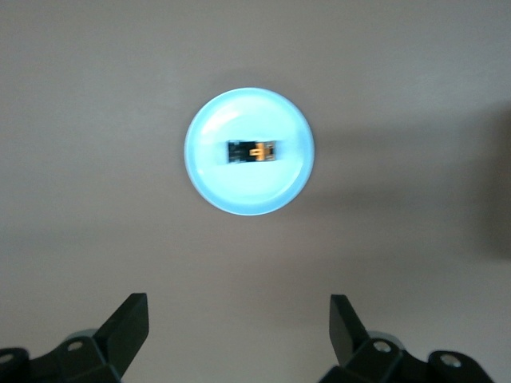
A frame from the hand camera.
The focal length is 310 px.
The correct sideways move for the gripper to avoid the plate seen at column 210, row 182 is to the right.
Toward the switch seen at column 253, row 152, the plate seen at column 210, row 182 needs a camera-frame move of 66 millimeters right, 40 millimeters up and 41 millimeters back.
